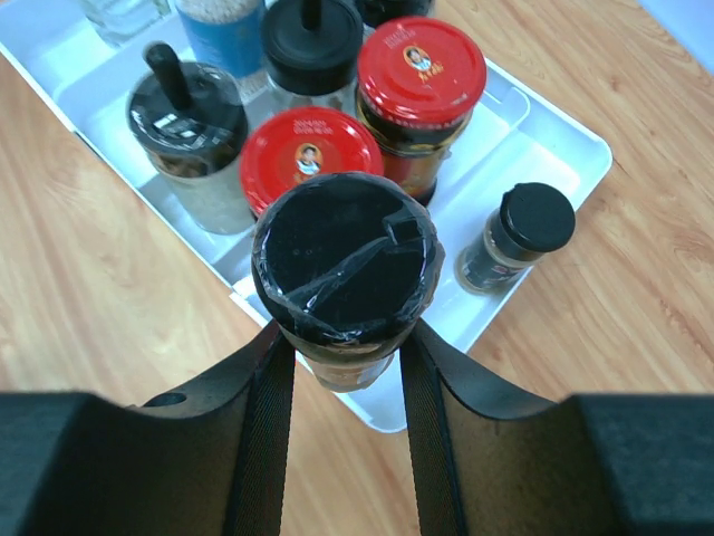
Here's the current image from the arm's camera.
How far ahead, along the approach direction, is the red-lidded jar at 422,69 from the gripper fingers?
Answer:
around 0.131 m
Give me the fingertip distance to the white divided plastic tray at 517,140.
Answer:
around 0.286 m
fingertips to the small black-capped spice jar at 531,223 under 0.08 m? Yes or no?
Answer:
no
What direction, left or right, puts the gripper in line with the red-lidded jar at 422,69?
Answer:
right
